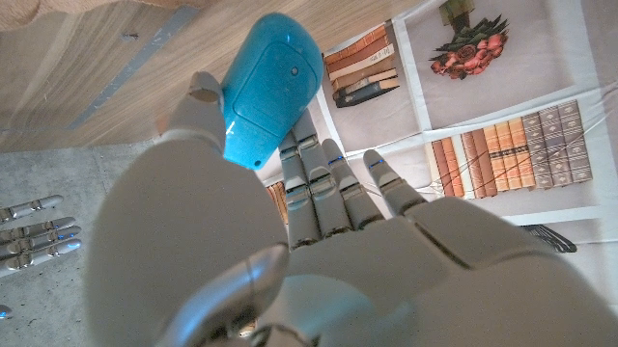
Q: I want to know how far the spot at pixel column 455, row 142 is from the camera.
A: 36.3 centimeters
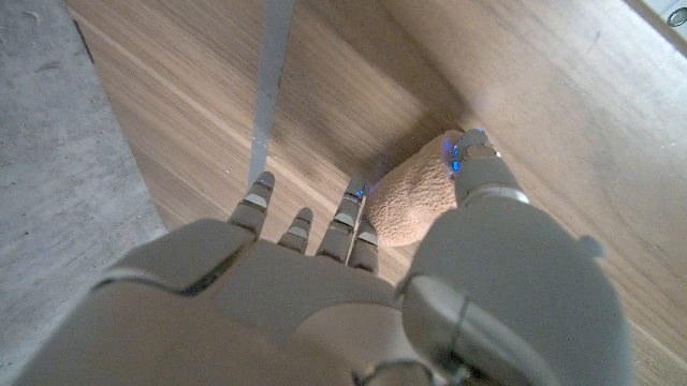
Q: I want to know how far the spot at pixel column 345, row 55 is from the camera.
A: 14.7 centimeters
